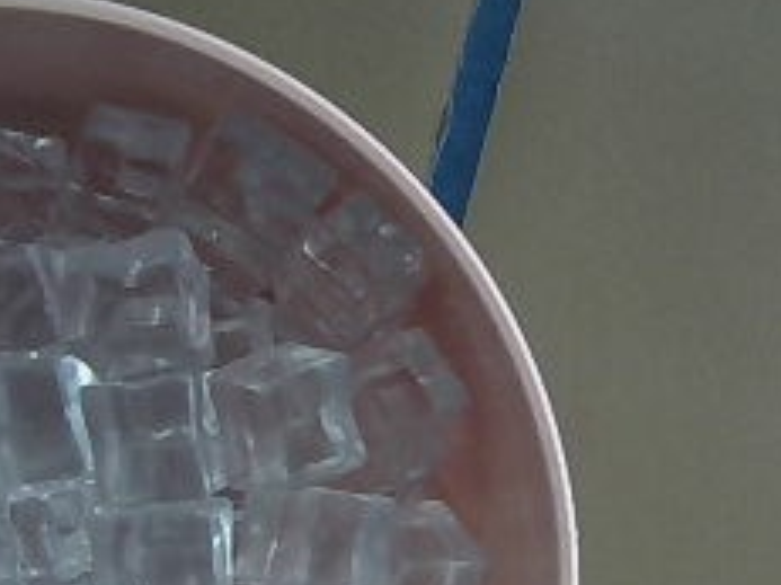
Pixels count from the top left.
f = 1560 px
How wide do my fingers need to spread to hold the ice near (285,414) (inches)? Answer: The physical width of the ice near (285,414) comes out to 1 inch.
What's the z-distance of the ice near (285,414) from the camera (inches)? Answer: The distance between the lens and the ice near (285,414) is 12 inches.
